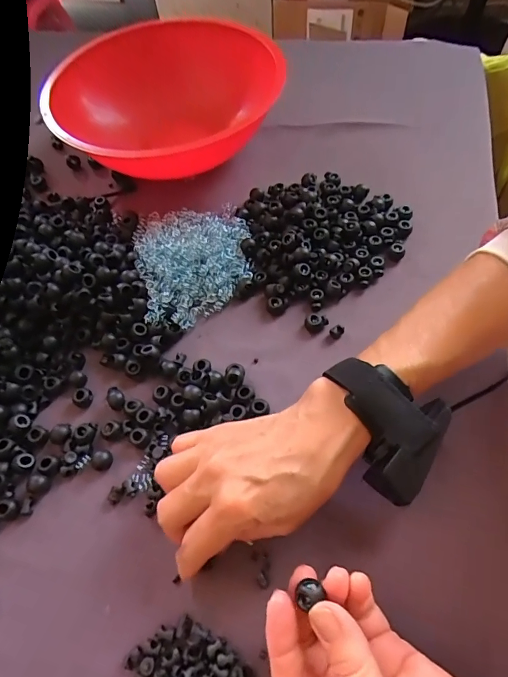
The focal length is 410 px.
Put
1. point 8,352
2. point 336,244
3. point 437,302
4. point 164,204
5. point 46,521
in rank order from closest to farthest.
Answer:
point 437,302 < point 46,521 < point 8,352 < point 336,244 < point 164,204

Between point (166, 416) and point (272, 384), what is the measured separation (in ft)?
0.286

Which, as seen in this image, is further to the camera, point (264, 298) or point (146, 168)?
point (146, 168)

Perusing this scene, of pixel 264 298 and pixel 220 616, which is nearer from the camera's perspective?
pixel 220 616

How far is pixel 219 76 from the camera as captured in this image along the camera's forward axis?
48.1cm

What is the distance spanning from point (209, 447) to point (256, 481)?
4.0 cm

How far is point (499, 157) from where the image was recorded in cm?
73.4

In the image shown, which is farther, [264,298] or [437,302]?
[264,298]

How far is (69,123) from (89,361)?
256 mm

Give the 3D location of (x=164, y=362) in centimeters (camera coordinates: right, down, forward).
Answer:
(-7.3, 1.9, 33.7)

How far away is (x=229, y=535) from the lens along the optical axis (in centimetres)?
22.5

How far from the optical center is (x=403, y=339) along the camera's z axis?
0.262 m

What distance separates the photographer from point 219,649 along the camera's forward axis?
24.4cm

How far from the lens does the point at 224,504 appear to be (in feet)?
0.720

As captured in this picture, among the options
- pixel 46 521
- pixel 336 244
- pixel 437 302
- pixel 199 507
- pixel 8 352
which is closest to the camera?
pixel 199 507

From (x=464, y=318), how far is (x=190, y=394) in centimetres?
19.6

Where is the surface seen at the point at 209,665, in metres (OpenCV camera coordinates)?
(-0.026, 0.192, 0.241)

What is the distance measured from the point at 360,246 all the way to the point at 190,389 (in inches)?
8.15

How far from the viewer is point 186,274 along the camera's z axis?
36.9cm

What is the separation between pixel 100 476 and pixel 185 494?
0.337 ft

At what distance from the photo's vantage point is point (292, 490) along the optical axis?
0.227m

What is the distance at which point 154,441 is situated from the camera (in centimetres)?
31.1

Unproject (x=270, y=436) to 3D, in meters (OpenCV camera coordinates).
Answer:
(0.010, 0.058, 0.244)
